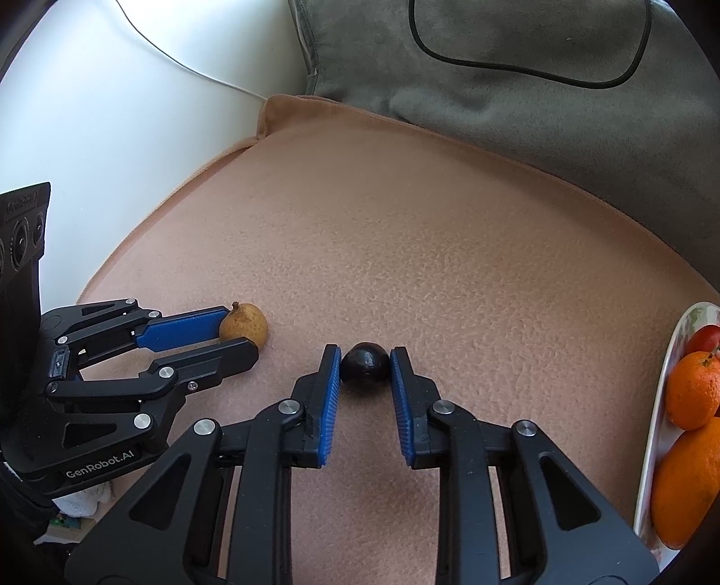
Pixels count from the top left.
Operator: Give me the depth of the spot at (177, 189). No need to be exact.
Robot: Roughly 10 inches
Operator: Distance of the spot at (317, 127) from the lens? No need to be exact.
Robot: Roughly 11 inches
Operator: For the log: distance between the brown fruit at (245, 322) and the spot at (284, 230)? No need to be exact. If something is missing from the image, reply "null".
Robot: Roughly 3 inches
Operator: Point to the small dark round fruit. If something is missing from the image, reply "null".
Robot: (364, 368)
